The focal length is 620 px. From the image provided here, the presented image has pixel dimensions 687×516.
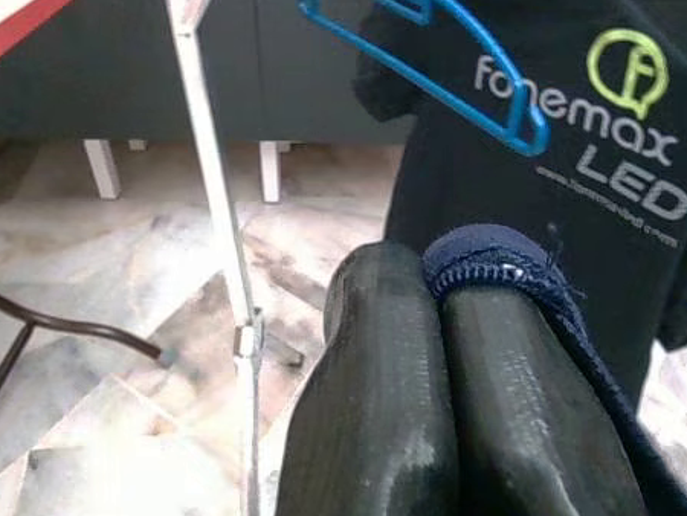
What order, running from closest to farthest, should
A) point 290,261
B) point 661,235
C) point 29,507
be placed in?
1. point 661,235
2. point 29,507
3. point 290,261

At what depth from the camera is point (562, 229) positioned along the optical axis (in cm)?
52.4

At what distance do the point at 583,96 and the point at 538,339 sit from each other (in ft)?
1.447

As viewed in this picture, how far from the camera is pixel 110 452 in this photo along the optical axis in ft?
3.344

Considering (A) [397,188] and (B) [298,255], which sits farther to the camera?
(B) [298,255]

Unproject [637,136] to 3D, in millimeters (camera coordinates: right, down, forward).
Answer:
(219, -90, 443)

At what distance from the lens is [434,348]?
6.8 centimetres

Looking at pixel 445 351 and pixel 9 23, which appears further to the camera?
pixel 9 23

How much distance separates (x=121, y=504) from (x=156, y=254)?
0.536 meters

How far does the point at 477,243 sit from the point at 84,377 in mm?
1155

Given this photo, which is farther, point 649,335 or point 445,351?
point 649,335

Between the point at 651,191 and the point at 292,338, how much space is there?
0.786m

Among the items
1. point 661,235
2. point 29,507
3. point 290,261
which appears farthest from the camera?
point 290,261

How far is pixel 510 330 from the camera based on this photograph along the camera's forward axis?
6.9cm

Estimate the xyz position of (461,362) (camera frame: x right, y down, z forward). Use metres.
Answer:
(0.013, 0.011, 0.067)

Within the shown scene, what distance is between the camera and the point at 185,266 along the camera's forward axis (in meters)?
1.309

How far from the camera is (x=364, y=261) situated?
8.3cm

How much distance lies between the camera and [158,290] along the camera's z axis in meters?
1.262

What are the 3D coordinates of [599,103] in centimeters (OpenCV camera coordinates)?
(19.3, -11.7, 45.1)

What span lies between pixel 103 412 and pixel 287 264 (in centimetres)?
43.4

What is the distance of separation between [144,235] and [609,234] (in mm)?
1105

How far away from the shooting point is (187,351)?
115.3 centimetres

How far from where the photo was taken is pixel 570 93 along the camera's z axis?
0.464 m
